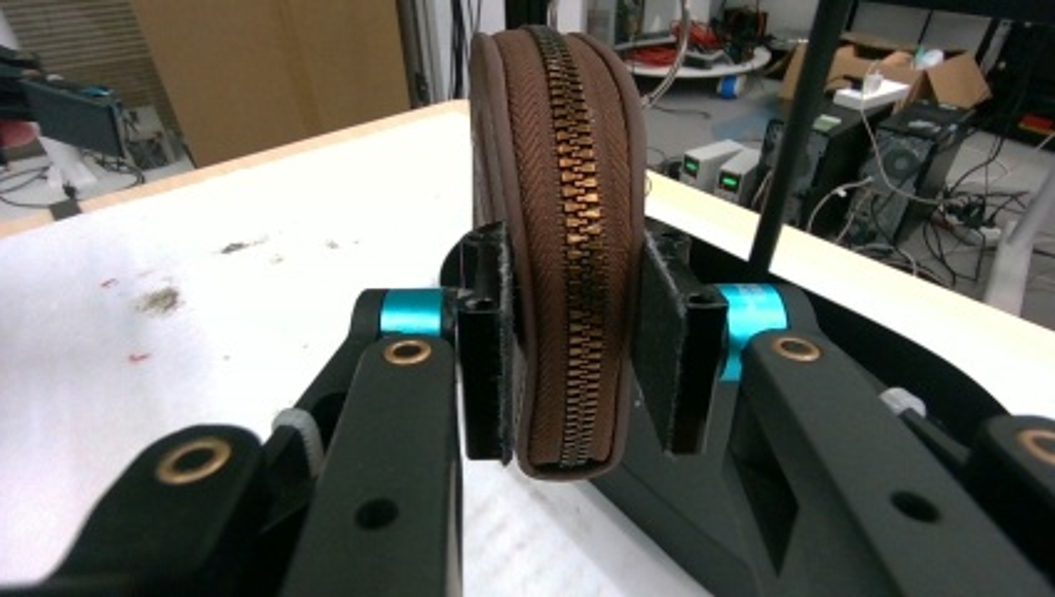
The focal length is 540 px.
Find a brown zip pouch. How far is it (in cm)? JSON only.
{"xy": [558, 130], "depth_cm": 10.0}
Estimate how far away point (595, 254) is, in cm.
10.3
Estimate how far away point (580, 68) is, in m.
0.105
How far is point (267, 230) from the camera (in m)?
0.412
